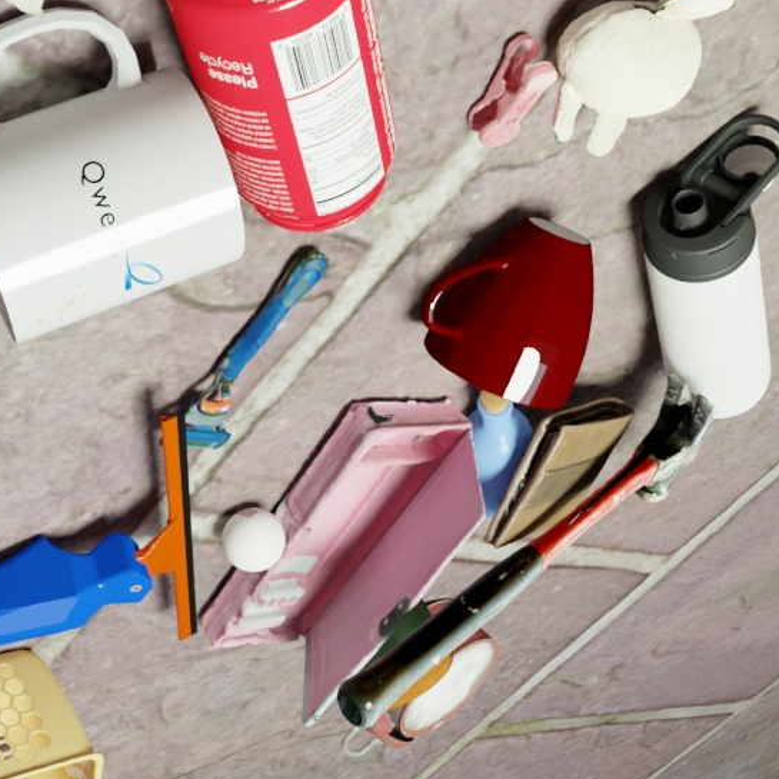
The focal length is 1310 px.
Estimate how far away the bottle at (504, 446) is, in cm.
87.5
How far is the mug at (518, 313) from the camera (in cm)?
72.3
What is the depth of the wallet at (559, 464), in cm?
87.9
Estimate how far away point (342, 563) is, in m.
0.81
